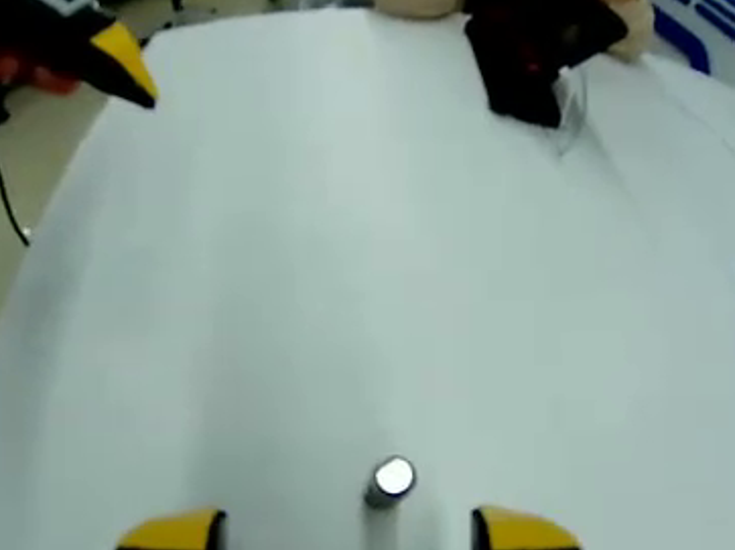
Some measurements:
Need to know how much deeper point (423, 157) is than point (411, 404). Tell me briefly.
The additional distance from the camera to point (423, 157), beyond point (411, 404), is 4.3 inches.

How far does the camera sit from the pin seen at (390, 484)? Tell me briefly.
The estimated depth of the pin seen at (390, 484) from the camera is 4.9 inches.

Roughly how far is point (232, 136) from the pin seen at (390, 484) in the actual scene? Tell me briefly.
Measured in 3D, the distance from point (232, 136) to the pin seen at (390, 484) is 11.4 inches.

